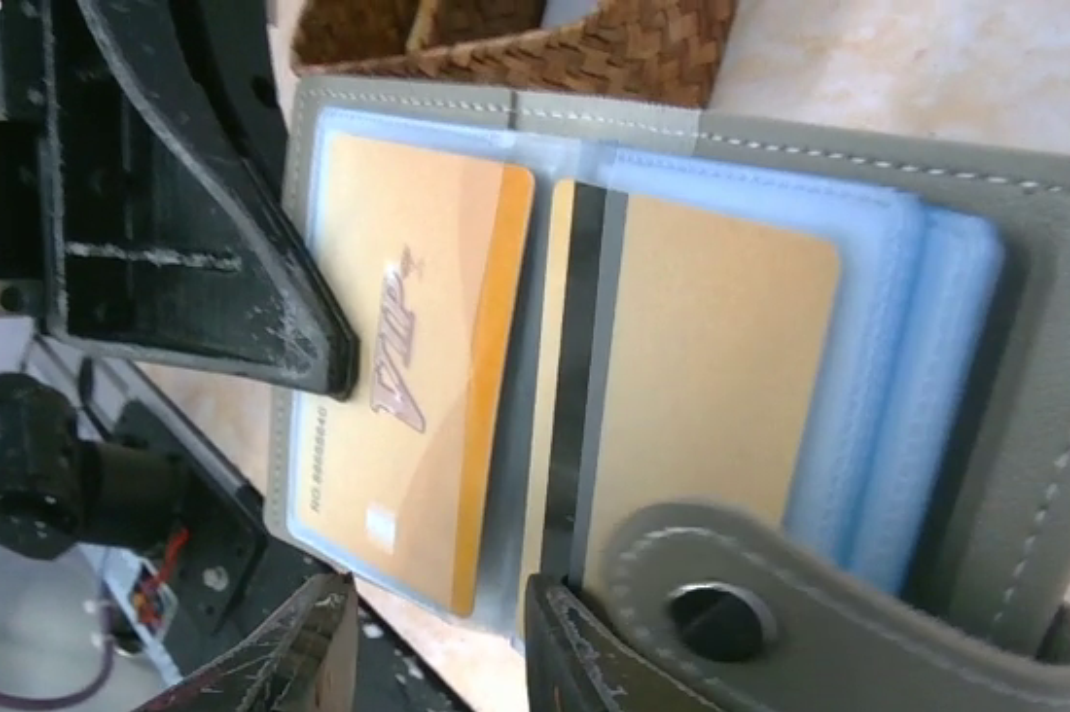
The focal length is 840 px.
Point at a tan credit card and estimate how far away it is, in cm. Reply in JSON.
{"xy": [425, 213], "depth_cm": 15.1}
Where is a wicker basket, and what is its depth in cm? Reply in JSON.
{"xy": [642, 49], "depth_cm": 30.9}
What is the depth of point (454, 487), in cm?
15.8
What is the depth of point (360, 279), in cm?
16.6
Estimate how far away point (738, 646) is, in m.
0.10
